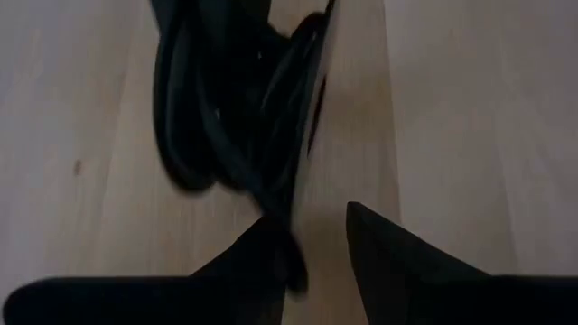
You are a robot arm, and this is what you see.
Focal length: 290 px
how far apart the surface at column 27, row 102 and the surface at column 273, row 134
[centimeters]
Approx. 14.4 centimeters.
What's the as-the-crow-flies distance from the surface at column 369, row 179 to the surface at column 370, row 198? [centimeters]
Approx. 0.8 centimeters.
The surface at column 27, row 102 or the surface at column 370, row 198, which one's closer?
The surface at column 370, row 198.
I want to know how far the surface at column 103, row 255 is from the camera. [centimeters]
Approx. 12.5 centimeters.
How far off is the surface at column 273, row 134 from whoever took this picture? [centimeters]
Approx. 8.9 centimeters.
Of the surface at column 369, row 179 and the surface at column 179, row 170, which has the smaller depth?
The surface at column 179, row 170.
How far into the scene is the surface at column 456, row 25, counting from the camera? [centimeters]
Approx. 14.1 centimeters.
